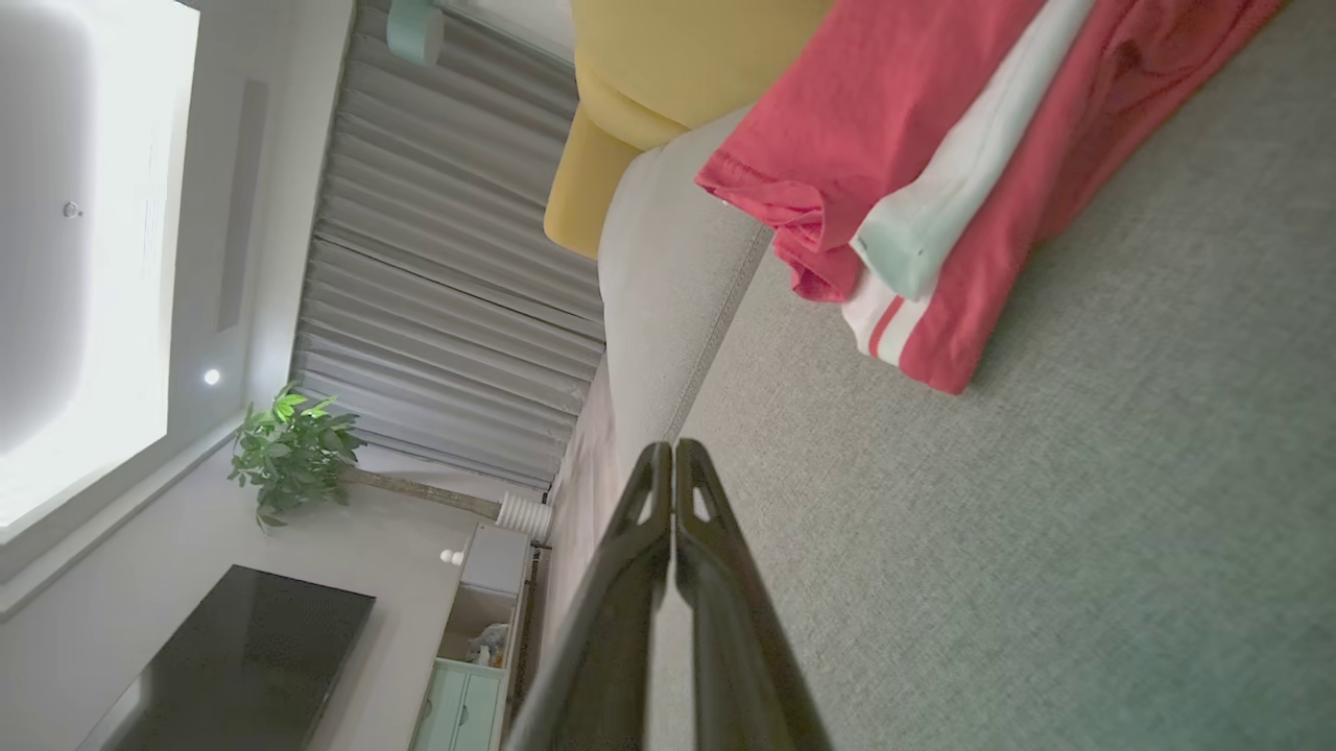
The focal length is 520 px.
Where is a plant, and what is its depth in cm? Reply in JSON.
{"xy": [294, 444], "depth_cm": 294.4}
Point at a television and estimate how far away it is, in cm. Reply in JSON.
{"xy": [234, 684], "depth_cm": 204.3}
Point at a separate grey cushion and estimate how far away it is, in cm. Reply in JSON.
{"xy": [684, 243], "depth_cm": 67.8}
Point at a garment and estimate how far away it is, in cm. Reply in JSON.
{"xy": [841, 131], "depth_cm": 17.6}
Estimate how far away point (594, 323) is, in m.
3.707
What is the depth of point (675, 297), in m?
0.641
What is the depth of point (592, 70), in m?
1.316
